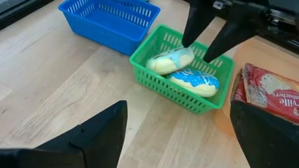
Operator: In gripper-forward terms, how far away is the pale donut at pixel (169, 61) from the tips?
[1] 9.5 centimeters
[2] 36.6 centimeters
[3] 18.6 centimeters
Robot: 3
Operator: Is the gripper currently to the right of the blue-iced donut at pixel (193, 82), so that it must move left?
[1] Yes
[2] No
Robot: 2
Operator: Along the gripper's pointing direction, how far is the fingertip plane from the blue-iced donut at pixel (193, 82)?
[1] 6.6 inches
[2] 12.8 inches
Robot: 1
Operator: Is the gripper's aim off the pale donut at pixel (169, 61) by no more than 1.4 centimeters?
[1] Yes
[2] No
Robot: 2
